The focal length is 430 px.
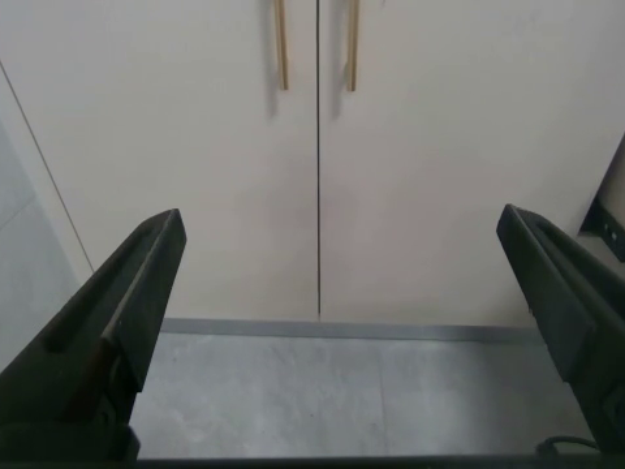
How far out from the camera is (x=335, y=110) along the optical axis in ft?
1.794

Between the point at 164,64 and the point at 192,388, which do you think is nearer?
the point at 164,64

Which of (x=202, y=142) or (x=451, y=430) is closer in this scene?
(x=202, y=142)

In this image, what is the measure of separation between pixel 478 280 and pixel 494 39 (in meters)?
0.387

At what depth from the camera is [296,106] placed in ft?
1.792

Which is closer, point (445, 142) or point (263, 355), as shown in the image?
point (445, 142)

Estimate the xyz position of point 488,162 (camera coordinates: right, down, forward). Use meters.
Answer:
(0.242, -0.099, 0.584)

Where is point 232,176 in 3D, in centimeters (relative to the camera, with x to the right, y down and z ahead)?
(-11.5, -8.2, 61.3)

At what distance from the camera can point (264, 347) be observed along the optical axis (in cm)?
87.1

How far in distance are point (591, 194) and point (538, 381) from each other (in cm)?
40.4

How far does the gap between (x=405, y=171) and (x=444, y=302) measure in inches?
11.15

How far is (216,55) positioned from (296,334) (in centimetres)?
56.8

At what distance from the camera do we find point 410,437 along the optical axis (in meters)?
0.733

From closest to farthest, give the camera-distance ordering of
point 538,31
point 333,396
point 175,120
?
point 538,31 → point 175,120 → point 333,396

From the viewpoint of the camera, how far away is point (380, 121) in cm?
55.4

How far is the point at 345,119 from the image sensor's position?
1.820ft

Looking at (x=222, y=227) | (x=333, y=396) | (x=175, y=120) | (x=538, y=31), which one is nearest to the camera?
(x=538, y=31)

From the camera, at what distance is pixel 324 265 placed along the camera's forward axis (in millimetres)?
711

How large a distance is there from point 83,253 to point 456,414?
71.0 centimetres

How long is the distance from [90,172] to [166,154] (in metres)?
0.122

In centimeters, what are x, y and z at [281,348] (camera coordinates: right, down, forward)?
(-6.3, 23.4, 86.8)

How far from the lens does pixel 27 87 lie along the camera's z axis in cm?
54.5

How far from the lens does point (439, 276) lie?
2.349 ft
